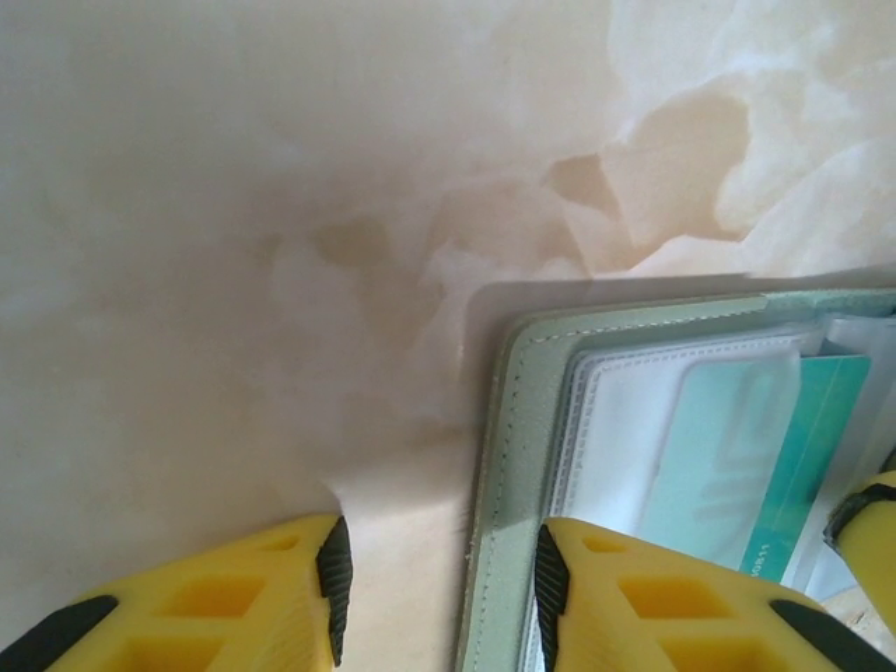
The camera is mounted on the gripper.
how far sideways is the teal credit card @ [832, 378] from the tool tip
Report lengths in cm. No need to be exact. Don't use digits.
Nine centimetres to the right
To center the gripper's aim on the teal credit card @ [832, 378], which vertical direction in the camera picture?
Up
Guess how far the teal credit card @ [832, 378] is from the lens. Report lengths in cm. No need to be exact. Don't use digits.
Twelve centimetres
